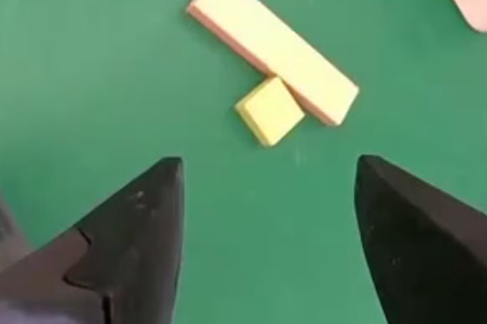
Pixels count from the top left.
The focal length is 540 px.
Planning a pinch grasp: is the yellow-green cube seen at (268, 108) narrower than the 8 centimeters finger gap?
yes

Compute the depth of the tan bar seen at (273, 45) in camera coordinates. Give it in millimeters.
about 326 millimeters

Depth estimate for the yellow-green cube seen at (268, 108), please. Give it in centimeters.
about 32.3 centimeters

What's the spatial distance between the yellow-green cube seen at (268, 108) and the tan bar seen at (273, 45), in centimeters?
about 3.8 centimeters

